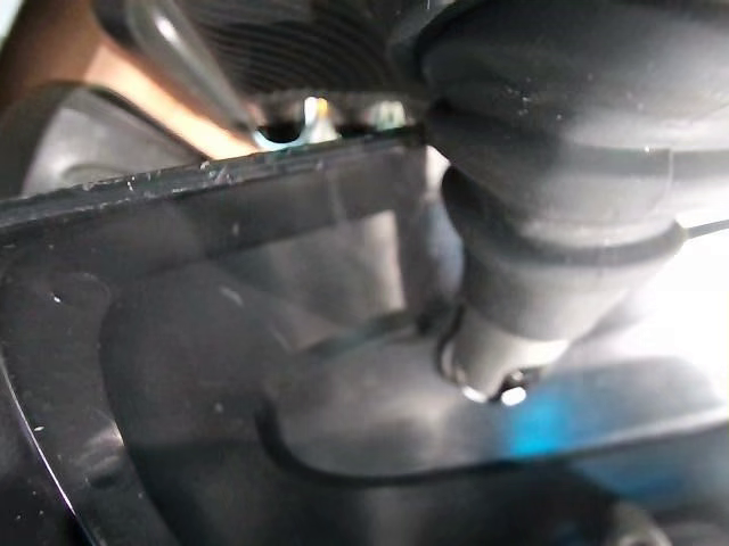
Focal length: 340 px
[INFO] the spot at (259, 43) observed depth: 7.7 cm.
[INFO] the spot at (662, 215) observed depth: 5.6 cm.
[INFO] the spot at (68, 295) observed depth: 11.2 cm.
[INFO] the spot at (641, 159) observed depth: 5.2 cm.
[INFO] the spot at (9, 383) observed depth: 8.4 cm.
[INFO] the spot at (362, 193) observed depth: 10.2 cm.
